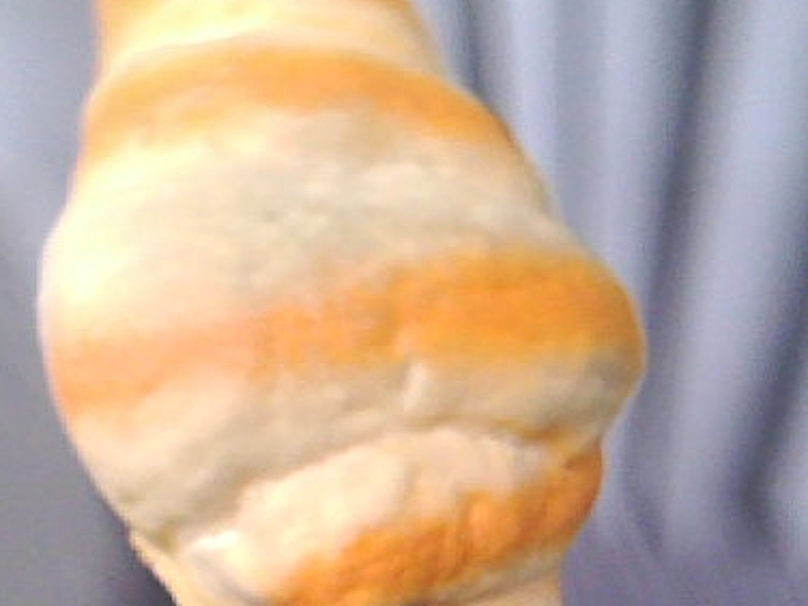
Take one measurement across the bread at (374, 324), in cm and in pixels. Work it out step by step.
Physical size ~ 7.4 cm
Opposite edges: (46, 261), (637, 376)
Size in pixels = sqrt((637 - 46)**2 + (376 - 261)**2) = 602 px
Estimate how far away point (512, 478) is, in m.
0.122
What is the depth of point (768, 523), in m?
0.484
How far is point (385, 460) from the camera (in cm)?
11.7
